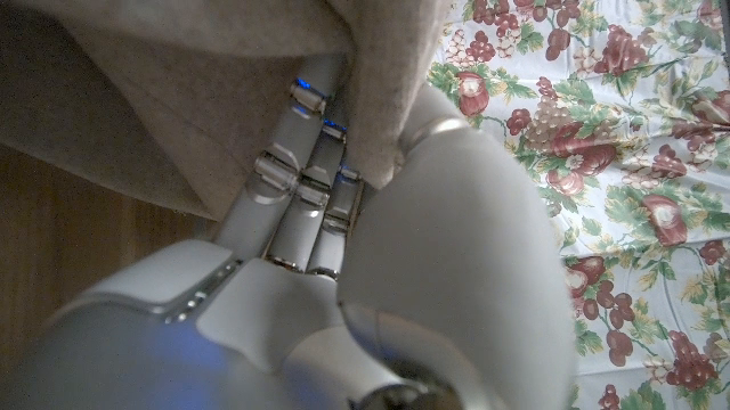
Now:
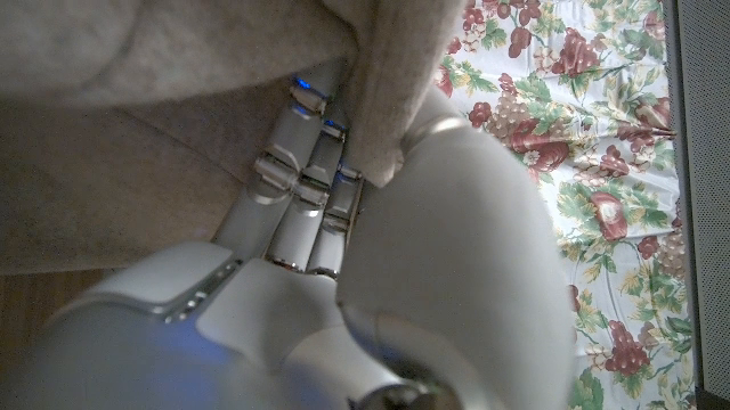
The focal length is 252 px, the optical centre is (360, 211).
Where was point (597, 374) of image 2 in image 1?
[657, 387]
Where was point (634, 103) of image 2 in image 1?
[690, 98]
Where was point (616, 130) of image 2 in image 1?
[670, 129]
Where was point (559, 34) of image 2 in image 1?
[601, 32]
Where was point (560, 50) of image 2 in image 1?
[603, 49]
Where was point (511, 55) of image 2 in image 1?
[549, 58]
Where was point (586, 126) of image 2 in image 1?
[636, 127]
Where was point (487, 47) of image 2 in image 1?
[523, 51]
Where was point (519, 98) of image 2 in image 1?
[560, 102]
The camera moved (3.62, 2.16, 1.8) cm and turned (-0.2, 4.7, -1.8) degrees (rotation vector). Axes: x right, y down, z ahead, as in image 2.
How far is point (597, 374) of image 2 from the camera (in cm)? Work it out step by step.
In image 1: (657, 387)
Lens distortion: small, but non-square pixels can throw off triangulation
Depth ~ 47.3 cm
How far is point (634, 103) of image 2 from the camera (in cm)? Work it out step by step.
In image 1: (690, 98)
Lens distortion: small, but non-square pixels can throw off triangulation
Depth ~ 50.8 cm
